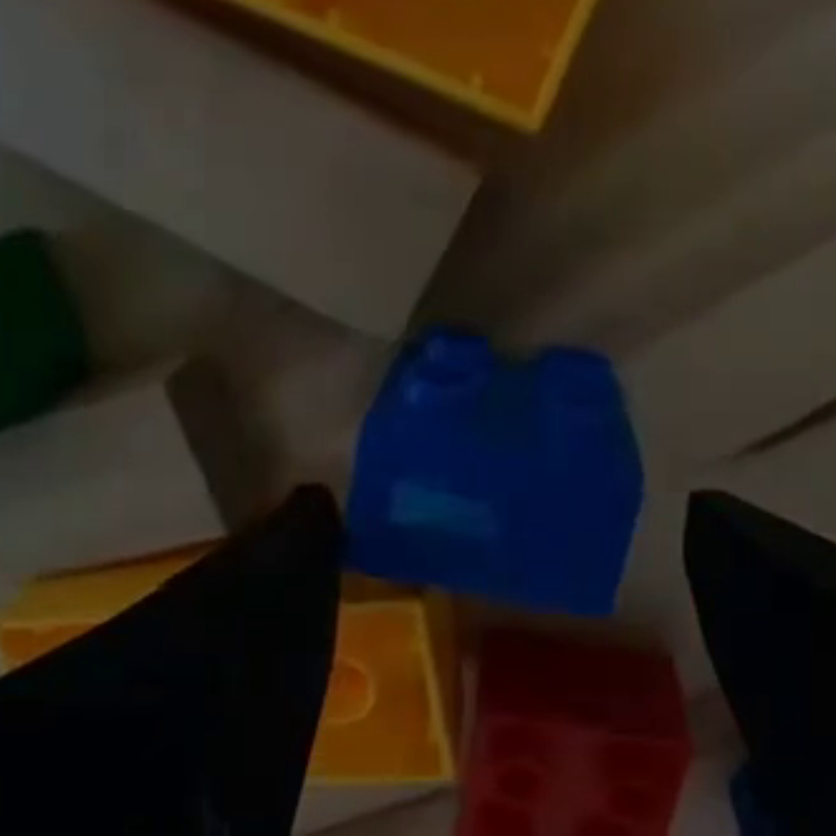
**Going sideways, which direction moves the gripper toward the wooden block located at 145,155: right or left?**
left

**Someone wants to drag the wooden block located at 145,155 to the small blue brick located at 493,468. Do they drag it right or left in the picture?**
right

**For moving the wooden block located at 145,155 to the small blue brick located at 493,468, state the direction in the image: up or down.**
down

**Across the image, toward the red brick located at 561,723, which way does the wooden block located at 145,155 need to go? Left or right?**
right

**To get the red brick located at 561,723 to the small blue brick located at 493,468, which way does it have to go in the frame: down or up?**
up

